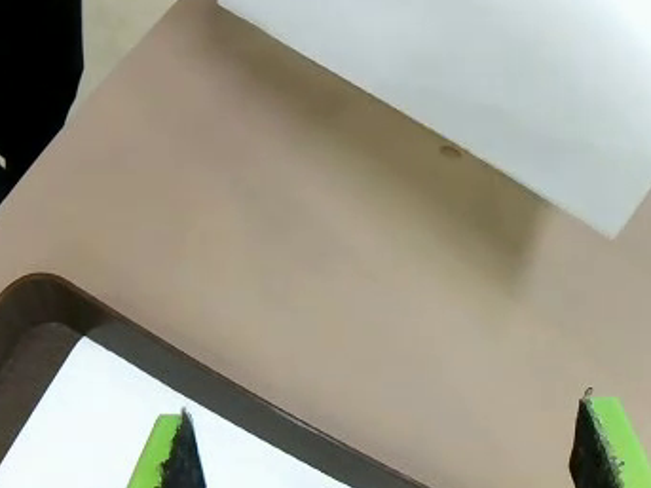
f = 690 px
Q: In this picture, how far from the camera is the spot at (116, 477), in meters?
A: Approx. 0.366 meters.
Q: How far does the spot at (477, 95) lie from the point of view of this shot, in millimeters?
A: Approx. 388 millimeters.
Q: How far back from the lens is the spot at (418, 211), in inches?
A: Approx. 18.7 inches.
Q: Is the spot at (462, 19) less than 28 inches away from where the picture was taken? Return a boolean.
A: True
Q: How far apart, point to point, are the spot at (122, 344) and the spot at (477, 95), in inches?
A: Approx. 10.0 inches.
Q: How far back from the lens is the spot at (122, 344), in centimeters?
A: Approx. 38.6 centimeters.
